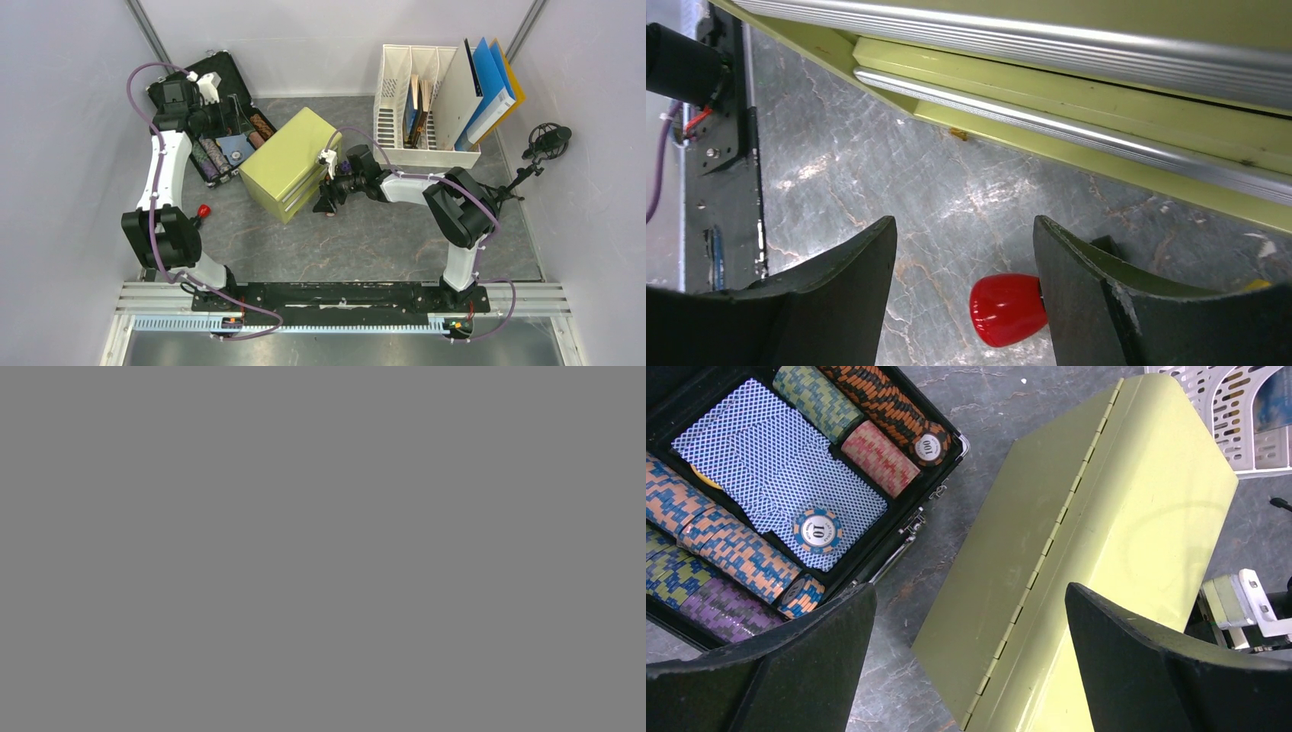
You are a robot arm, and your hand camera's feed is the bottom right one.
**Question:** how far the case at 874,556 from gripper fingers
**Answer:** About 0.200m

